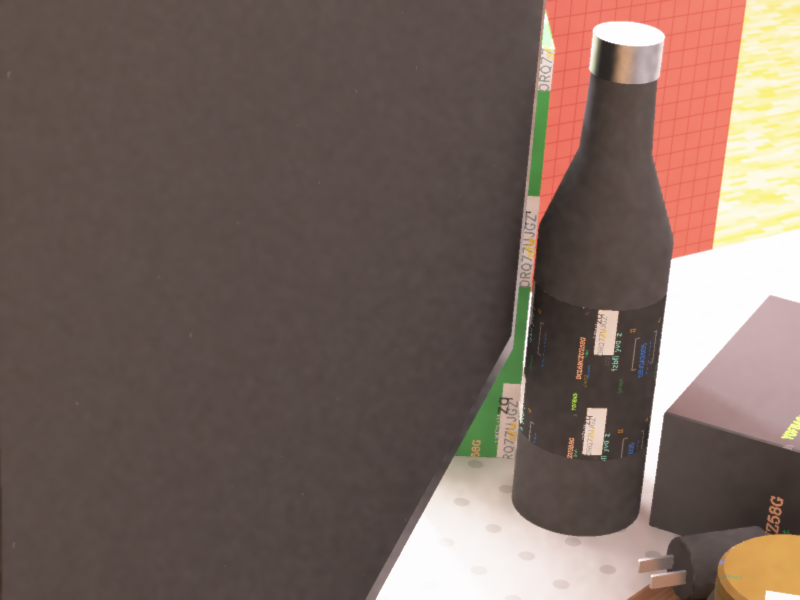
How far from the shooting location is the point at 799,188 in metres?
3.156

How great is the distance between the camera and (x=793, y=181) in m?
3.178

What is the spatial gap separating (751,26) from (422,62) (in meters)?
3.066

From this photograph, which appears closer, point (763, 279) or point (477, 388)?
point (477, 388)

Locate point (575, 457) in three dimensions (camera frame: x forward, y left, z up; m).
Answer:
(1.028, -0.079, -0.070)

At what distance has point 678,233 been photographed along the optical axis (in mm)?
1698

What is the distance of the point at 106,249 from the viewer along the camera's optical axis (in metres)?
0.511

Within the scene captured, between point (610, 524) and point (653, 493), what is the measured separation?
0.080 feet

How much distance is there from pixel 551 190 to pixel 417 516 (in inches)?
28.69

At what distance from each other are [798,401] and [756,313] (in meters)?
0.090

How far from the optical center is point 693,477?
1036 mm

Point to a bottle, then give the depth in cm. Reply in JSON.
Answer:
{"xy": [598, 305], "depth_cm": 99.5}

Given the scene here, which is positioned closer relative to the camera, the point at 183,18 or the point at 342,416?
the point at 183,18

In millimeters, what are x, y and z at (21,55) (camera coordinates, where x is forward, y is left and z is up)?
(446, 74, 48)

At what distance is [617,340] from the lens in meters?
1.003

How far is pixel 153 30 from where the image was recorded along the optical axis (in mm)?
516

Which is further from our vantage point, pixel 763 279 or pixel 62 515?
pixel 763 279

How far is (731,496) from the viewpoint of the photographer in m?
1.031
